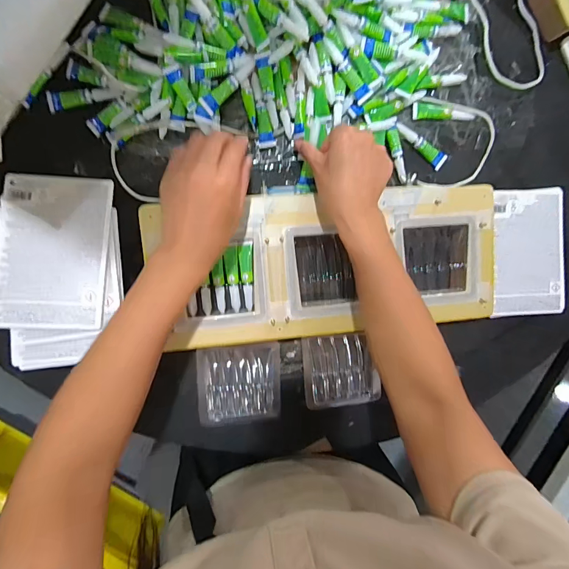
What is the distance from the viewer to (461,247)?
46.5 centimetres

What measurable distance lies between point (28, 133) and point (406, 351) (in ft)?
1.557

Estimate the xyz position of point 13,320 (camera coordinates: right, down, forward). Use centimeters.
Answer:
(-28.8, 3.8, 38.7)

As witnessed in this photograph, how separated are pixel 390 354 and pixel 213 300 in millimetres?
206

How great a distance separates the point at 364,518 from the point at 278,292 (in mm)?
239

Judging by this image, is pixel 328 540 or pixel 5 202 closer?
pixel 328 540

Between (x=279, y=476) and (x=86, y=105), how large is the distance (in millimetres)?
509

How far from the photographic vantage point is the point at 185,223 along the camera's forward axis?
1.068ft

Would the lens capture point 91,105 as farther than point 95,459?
Yes

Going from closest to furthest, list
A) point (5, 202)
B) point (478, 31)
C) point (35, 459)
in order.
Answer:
point (35, 459) → point (5, 202) → point (478, 31)

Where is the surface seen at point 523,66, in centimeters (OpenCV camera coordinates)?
(31.3, -28.7, 48.0)

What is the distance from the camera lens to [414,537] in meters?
0.262

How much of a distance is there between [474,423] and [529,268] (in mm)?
285

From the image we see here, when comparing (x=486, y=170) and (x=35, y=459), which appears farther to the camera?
(x=486, y=170)

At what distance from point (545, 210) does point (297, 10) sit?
1.350 feet

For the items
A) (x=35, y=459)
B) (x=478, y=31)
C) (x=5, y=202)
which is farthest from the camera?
(x=478, y=31)

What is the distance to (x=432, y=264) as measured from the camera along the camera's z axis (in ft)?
1.531

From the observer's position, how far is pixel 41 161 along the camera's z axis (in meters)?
0.421

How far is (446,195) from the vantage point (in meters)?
0.448

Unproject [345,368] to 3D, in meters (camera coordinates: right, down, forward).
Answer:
(0.082, 0.113, 0.490)

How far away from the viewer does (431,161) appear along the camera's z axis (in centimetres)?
47.4

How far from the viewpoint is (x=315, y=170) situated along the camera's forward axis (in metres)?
0.403

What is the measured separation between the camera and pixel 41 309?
0.391 m
